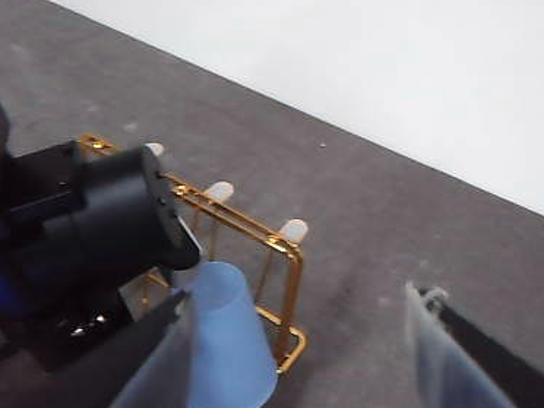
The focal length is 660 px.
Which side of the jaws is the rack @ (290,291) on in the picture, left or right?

left

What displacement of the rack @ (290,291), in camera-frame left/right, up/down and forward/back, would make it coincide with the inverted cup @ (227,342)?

45 mm to the left, 29 mm down, 49 mm back

